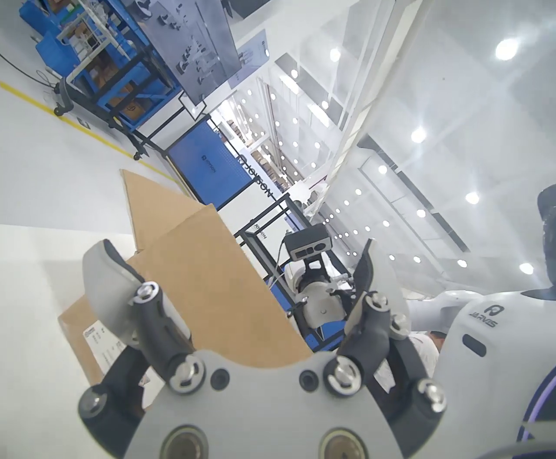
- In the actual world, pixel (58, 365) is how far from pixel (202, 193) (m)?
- 3.52 m.
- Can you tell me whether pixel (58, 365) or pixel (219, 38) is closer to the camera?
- Pixel (58, 365).
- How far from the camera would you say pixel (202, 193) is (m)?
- 3.56 m.
